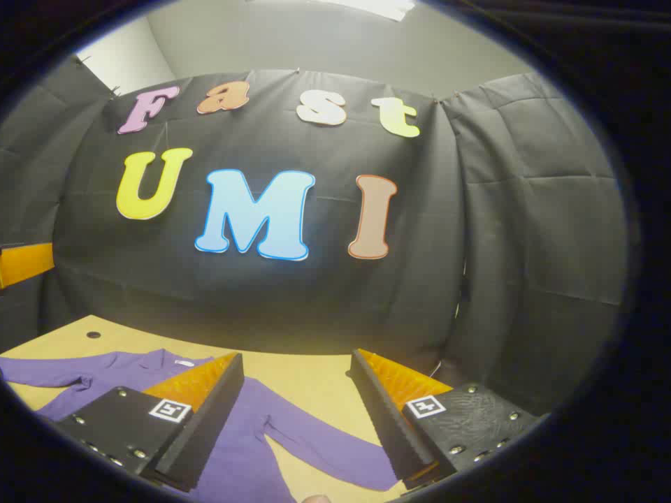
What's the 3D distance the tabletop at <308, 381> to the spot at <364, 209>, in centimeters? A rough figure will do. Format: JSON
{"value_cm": 57}
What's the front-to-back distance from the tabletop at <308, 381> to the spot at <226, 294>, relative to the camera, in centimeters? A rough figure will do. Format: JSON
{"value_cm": 11}
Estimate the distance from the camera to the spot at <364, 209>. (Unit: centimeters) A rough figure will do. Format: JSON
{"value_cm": 68}
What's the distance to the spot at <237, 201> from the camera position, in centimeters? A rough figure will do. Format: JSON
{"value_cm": 59}
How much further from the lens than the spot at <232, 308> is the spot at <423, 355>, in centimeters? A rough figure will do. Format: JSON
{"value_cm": 10}
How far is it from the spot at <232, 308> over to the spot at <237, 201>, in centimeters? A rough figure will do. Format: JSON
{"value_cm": 36}
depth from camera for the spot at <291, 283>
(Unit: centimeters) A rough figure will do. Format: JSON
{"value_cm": 63}
